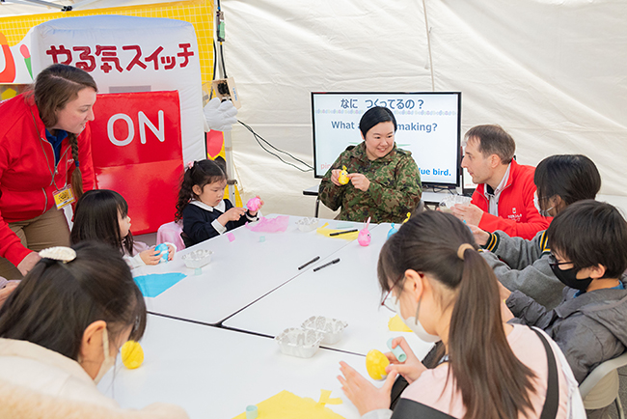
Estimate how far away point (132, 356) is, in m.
1.337
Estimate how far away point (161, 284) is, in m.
1.958
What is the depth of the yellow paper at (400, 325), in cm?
152.7
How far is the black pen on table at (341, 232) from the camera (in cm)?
259.3
